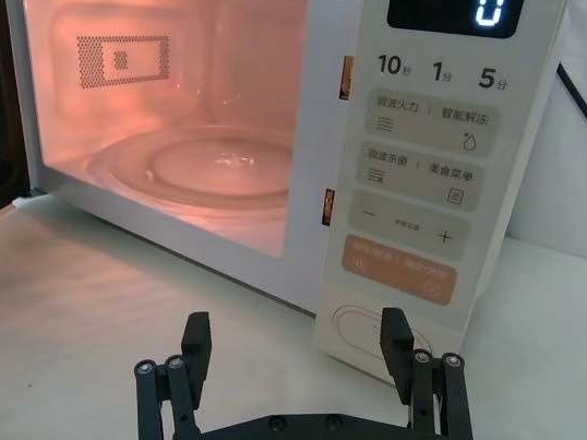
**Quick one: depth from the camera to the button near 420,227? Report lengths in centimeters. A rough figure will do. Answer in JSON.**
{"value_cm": 22}

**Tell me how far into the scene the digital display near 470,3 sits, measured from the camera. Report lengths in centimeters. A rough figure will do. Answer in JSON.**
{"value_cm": 18}

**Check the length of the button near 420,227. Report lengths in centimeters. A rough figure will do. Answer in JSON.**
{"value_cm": 6}

